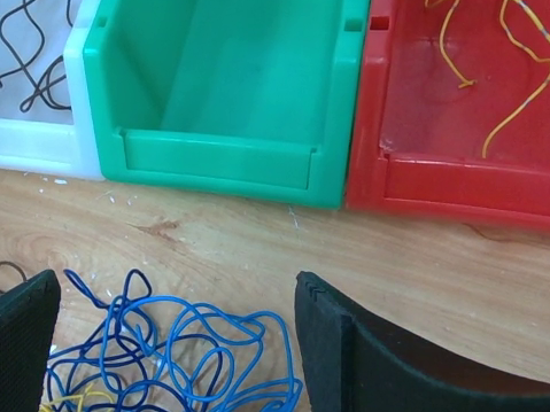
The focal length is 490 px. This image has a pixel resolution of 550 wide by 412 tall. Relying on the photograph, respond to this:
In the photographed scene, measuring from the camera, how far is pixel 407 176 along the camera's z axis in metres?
0.216

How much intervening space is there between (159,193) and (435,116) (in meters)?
0.151

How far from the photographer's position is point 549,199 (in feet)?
0.690

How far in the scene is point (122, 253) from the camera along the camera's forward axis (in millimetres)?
261

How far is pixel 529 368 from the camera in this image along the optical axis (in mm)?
223

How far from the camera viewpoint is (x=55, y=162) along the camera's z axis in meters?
0.248

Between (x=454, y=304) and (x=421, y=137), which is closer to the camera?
(x=454, y=304)

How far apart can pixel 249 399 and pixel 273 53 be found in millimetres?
193

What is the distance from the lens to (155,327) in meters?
0.243

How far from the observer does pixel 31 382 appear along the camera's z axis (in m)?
0.114

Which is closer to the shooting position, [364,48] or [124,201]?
[364,48]

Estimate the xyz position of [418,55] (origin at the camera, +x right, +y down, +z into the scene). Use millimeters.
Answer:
(76, -81, 283)

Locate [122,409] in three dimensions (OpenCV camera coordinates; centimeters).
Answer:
(-7.2, 9.6, 22.1)

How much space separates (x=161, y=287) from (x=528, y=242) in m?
0.175

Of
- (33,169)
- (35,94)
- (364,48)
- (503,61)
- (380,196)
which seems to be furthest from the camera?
(35,94)

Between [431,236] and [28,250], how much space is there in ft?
0.712

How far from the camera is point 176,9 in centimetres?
28.5

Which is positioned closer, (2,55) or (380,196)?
(380,196)

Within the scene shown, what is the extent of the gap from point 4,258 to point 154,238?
94mm

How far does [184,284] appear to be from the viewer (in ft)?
0.824

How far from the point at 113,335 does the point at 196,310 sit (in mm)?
45

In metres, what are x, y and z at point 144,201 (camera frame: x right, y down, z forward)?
(-0.074, -0.003, 0.272)

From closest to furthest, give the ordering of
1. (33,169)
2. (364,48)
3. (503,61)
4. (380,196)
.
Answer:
(364,48) < (380,196) < (33,169) < (503,61)
